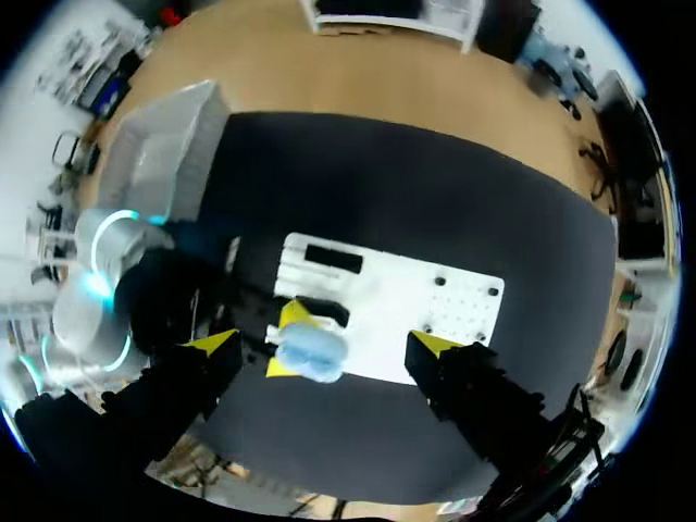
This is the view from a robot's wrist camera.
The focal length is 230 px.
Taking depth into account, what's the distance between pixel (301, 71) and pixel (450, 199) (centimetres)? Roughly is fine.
145 cm
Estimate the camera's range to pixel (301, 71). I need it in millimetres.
1128 mm
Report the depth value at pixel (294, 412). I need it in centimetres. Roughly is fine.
28 cm
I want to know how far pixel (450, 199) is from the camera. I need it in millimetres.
266 mm
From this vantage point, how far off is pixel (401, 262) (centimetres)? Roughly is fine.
27 cm
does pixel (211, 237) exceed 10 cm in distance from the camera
yes
